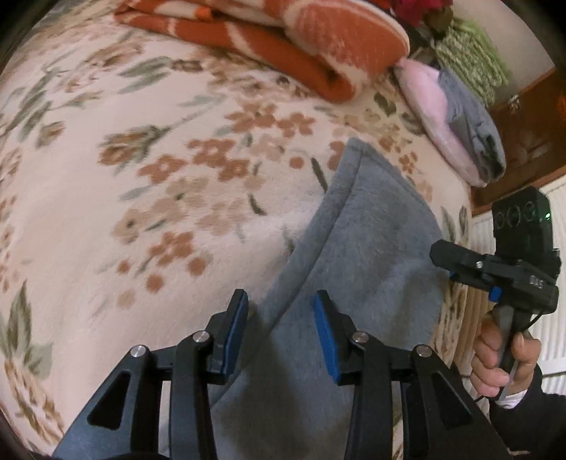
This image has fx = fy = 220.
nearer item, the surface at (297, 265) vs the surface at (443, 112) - the surface at (297, 265)
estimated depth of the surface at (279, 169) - 16.1 cm
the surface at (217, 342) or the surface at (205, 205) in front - the surface at (217, 342)
